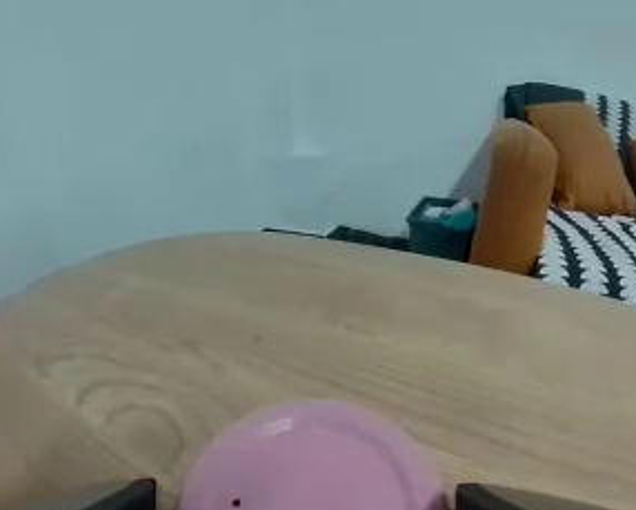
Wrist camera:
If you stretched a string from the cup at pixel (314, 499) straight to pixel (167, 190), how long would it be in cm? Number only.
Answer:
95.3
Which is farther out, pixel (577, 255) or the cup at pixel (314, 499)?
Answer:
pixel (577, 255)
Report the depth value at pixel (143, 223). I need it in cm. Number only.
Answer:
84.5
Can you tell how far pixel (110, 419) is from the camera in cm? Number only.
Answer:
12.4
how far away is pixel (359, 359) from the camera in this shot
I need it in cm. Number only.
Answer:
15.9
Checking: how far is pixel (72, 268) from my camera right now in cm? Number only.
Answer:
27.8
